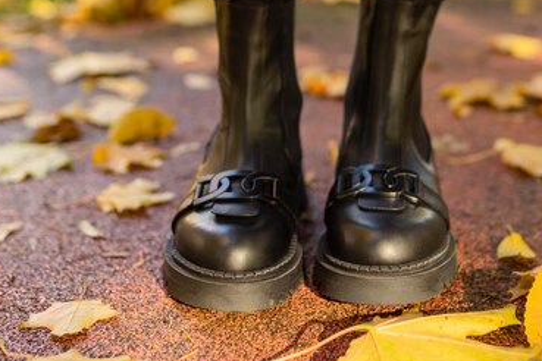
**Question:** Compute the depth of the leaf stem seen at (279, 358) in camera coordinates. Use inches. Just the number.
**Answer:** 32.2

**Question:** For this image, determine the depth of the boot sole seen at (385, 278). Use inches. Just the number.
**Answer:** 34.5

